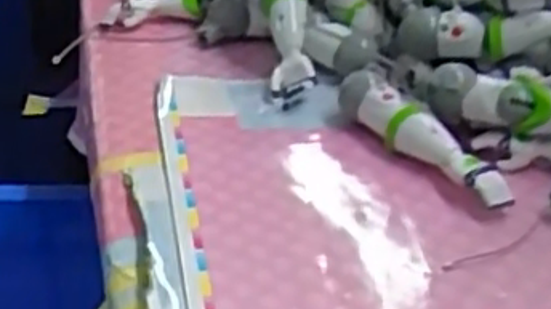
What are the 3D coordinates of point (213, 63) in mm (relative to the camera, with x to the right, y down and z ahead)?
(-47, -70, 718)

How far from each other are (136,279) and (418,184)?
7.45 inches

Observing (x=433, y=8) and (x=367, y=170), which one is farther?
(x=433, y=8)

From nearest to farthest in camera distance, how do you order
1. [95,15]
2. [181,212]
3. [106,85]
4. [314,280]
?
[314,280] → [181,212] → [106,85] → [95,15]

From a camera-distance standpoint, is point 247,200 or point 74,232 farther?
point 74,232

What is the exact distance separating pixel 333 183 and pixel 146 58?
21.7cm

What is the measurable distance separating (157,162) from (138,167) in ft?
0.044

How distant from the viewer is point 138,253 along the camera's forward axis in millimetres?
515

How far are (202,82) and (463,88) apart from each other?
0.195 m

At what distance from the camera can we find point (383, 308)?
0.485 metres

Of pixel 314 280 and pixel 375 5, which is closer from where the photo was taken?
pixel 314 280

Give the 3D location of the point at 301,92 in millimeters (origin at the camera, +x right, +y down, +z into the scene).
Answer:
(19, -44, 661)

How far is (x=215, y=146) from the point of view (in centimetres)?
60.1

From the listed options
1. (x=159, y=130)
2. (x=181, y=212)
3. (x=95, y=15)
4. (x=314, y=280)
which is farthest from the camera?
(x=95, y=15)

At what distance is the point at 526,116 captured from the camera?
58.4 centimetres

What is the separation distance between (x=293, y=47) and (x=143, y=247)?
0.720 ft

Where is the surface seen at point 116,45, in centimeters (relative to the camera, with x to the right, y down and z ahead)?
(-12.5, -8.5, 72.8)

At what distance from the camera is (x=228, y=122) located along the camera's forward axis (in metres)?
0.629

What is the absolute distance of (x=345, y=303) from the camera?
0.484 metres

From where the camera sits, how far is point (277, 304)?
0.478 meters

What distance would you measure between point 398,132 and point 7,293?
0.385m

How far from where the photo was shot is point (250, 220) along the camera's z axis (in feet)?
1.765

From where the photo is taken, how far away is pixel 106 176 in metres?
0.567
